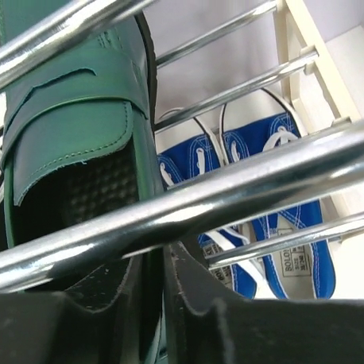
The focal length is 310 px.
Along the approach axis only, how far from the fingertips to the green dress shoe seen at column 71, row 119 (millimetres)? A rough figure will do.
=> 30 millimetres
Is the green dress shoe seen at column 71, row 119 on the gripper's right or left side?
=> left
